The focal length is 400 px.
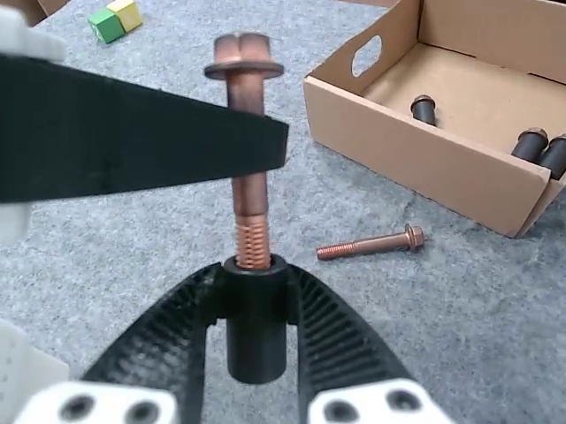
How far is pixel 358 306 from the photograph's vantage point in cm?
25.5

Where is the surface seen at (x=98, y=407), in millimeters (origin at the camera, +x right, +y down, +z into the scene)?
(-32, 36, 71)

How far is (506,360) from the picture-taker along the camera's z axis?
0.222 meters

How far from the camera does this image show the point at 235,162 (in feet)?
0.340

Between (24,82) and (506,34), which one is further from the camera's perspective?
(506,34)

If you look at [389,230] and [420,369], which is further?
[389,230]

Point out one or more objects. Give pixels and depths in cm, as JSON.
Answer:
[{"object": "spare bolt", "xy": [371, 243], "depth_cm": 27.3}, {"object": "black sleeve", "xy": [255, 336], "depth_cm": 12.3}]

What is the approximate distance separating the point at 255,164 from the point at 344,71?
0.252m

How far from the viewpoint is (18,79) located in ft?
0.209

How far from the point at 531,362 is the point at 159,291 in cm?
23.4

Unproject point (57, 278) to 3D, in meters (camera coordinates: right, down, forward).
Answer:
(-0.169, 0.055, 0.310)

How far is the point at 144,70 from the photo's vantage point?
463mm

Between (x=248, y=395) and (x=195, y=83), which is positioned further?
(x=195, y=83)

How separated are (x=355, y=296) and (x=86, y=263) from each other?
20.6 cm

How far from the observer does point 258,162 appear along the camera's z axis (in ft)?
0.363

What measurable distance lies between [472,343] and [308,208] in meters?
0.139

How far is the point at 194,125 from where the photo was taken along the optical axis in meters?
0.094

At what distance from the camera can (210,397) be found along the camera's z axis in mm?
240
